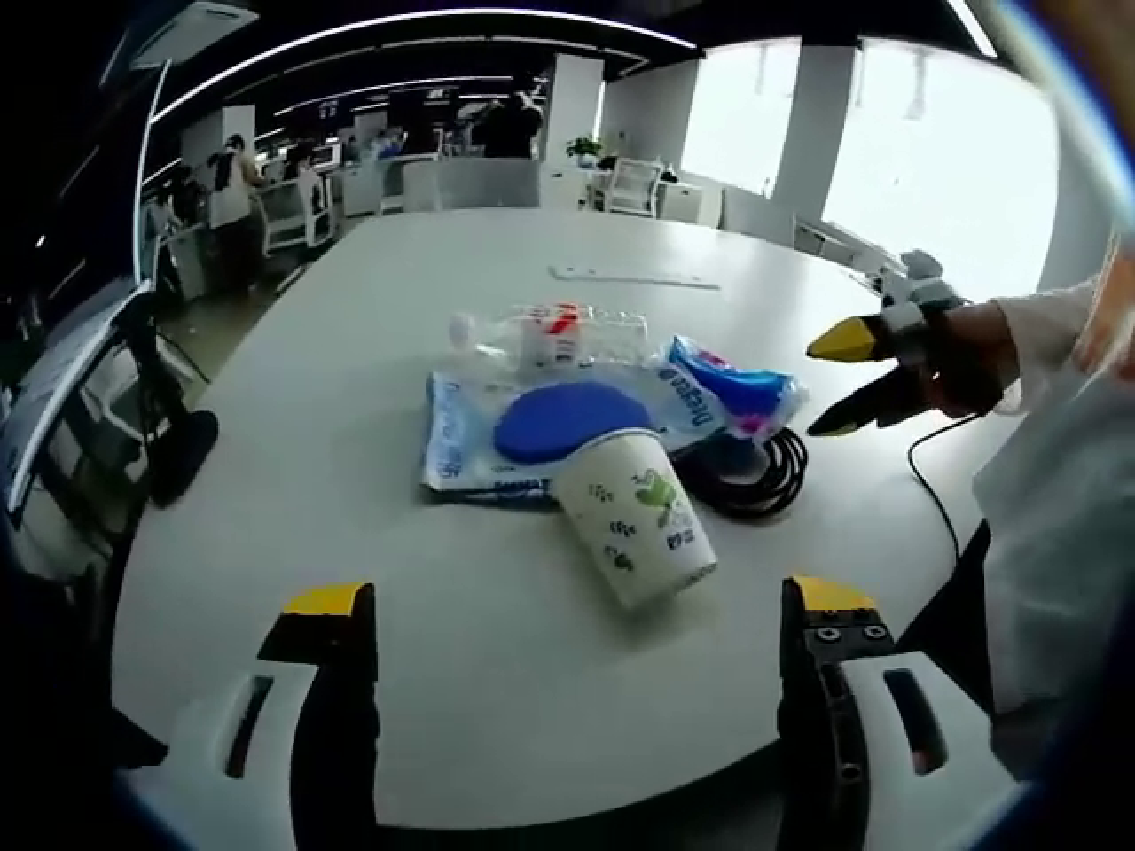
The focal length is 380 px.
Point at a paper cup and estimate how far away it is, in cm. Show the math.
Position in the image: (621, 491)
Opposite edges: (583, 542), (683, 492)
Size in the image = √((683 - 583)² + (542 - 492)²) = 112 px
Actual size ≈ 5.5 cm
Distance from the camera = focal length × actual size / size in the image = 380 × 5.5 / 112 = 18.7 cm
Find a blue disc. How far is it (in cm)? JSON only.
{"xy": [557, 417], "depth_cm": 26.9}
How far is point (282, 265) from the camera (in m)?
1.976
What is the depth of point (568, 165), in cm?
298.2
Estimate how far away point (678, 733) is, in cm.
13.2
